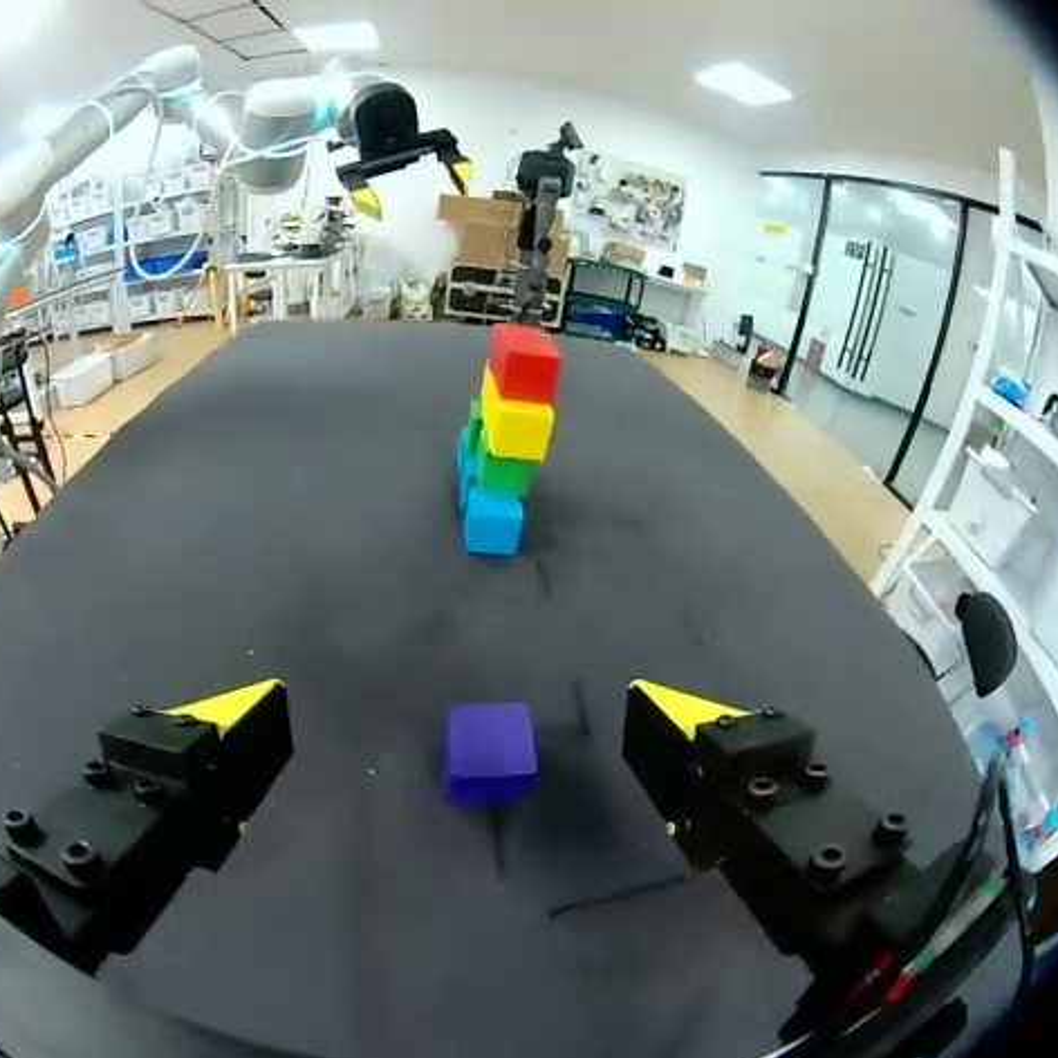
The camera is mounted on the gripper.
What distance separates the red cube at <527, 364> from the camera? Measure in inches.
9.7 in.

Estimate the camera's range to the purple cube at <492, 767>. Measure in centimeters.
14.6 cm.

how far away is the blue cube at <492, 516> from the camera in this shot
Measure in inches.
10.7 in.

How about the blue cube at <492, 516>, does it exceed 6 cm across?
No.

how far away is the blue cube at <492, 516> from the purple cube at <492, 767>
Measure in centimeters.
15.3 cm.

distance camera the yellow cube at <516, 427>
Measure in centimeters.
25.5 cm.

